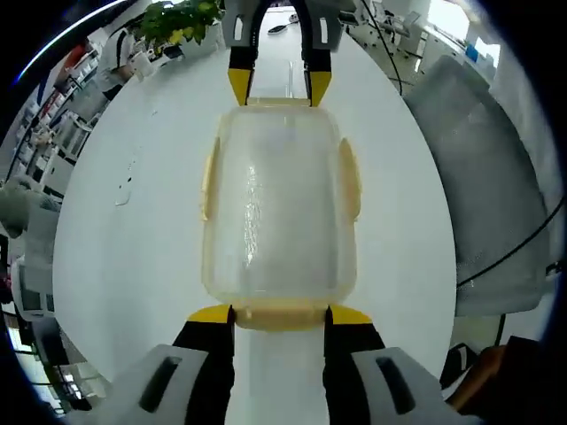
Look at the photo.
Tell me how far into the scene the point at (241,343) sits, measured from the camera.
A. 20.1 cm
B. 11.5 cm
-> A
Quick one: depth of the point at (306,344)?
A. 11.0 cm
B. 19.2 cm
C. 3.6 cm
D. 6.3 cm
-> B
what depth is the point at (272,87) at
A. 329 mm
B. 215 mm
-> A
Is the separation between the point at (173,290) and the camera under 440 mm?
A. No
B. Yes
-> B
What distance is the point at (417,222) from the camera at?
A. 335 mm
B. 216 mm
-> B
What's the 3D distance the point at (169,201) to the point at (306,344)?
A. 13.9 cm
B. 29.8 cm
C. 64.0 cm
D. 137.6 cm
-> B
